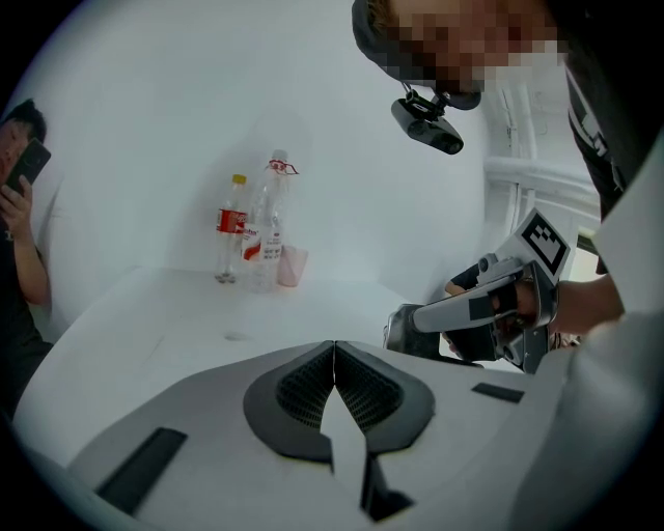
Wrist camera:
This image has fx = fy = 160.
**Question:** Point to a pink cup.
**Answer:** column 294, row 267

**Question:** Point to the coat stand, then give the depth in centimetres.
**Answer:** Not visible

